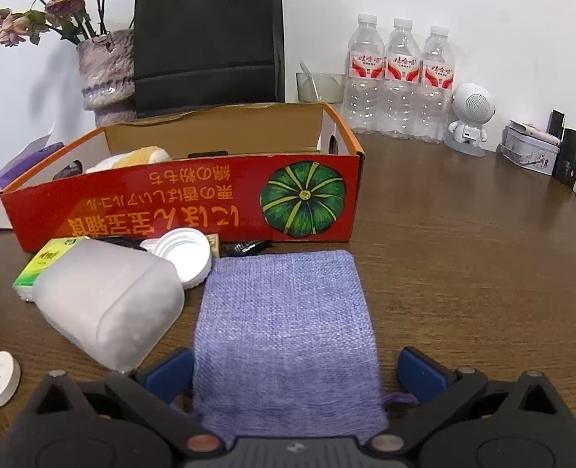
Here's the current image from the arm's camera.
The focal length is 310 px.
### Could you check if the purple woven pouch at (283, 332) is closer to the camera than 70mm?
No

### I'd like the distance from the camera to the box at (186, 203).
Estimated at 216mm.

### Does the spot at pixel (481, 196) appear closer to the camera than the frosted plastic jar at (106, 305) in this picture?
No

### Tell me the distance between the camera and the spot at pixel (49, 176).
The camera is 279mm from the spot at pixel (49, 176).

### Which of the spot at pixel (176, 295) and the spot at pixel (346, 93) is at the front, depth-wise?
The closer one is the spot at pixel (176, 295).

